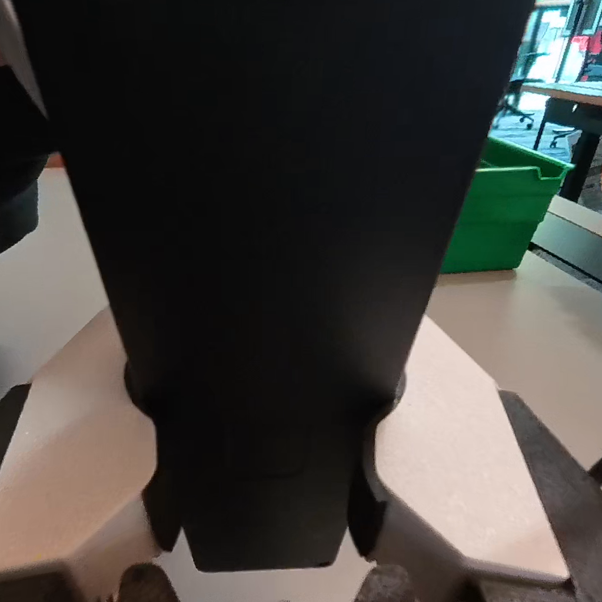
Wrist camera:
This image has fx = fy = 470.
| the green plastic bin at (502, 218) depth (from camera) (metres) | 0.445 |
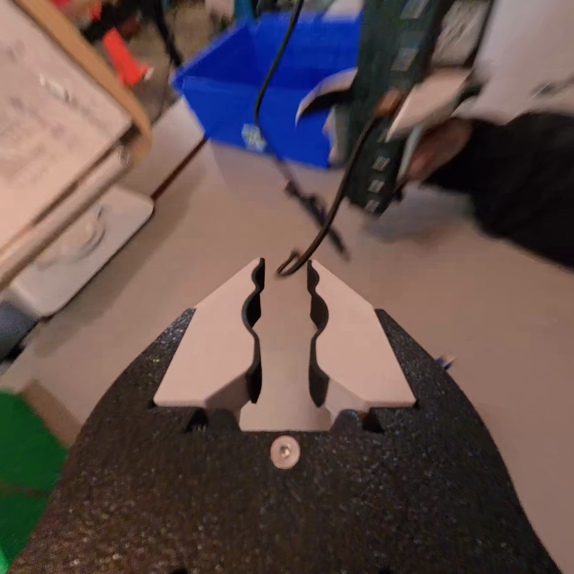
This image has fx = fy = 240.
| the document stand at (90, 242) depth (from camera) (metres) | 0.386 |
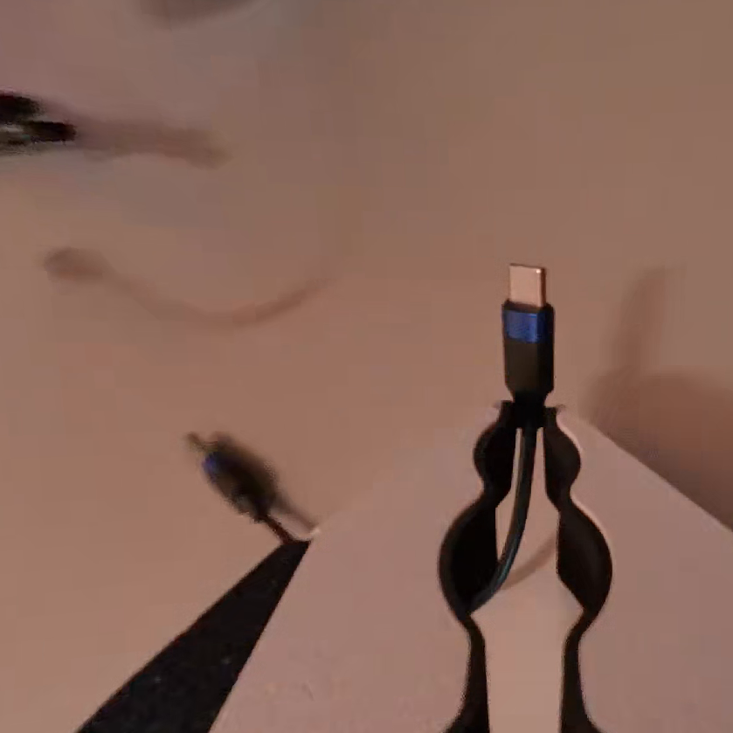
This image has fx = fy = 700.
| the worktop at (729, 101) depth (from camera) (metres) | 0.181 |
